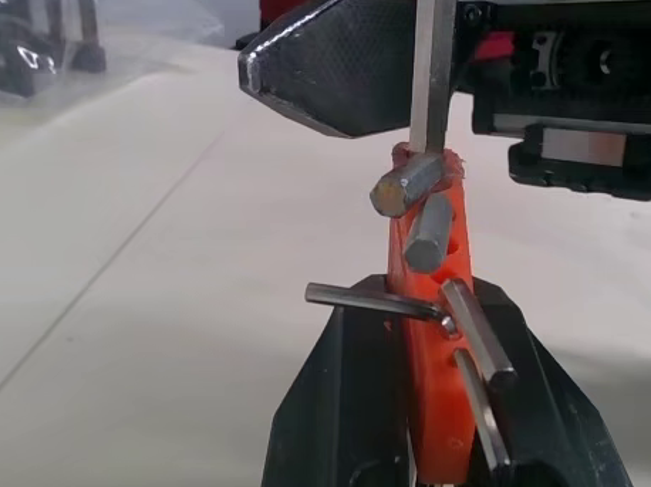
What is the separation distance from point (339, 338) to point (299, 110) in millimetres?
40

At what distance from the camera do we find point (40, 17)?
43.9cm

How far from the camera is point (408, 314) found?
7.1 centimetres

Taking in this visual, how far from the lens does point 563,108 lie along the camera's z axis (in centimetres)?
11.9

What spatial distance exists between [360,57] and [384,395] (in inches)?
2.49

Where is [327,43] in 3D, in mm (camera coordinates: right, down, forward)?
(0, -34, 94)

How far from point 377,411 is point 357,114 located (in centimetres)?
6.0

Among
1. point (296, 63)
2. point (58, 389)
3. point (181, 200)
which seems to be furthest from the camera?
point (181, 200)

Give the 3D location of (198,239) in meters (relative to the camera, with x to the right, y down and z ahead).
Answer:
(-0.074, -0.002, 0.335)

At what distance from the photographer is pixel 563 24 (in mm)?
114

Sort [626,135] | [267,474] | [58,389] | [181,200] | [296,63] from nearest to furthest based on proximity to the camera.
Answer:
1. [267,474]
2. [296,63]
3. [626,135]
4. [58,389]
5. [181,200]

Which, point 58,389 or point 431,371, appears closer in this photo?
point 431,371

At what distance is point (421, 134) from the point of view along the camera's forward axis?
0.09m

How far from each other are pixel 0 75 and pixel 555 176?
16.50 inches

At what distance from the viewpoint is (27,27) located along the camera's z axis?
0.42 m

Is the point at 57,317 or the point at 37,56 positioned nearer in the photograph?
the point at 57,317

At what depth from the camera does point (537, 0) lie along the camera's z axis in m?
0.12

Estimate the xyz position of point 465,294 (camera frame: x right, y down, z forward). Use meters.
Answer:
(0.017, 0.006, 0.068)

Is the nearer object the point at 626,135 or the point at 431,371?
the point at 431,371

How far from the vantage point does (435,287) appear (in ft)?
0.24

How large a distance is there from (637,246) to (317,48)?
0.38 m

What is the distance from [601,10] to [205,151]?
0.36 metres

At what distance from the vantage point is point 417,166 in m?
0.08
